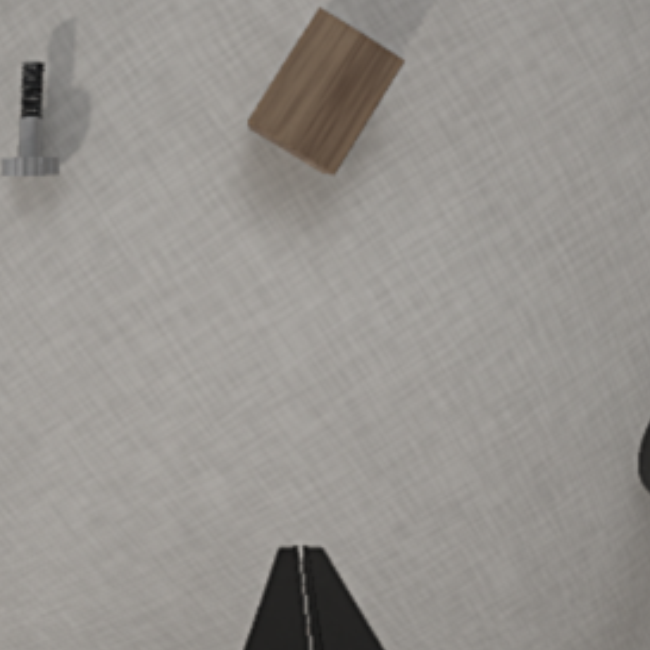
What's the forward offset of the bolt at (32,129) from the fingertips along the tool axis?
Answer:
6.2 inches
How far should you strafe to line up with the block at (325,94)?
Answer:
right: 0.7 inches
distance left right from fingers to the bolt at (32,129)?
Answer:
left: 4.5 inches
How far should the fingers shift up or down, in the wrist frame, to be in line with the bolt at (32,129)?
Answer:
up: 4.2 inches
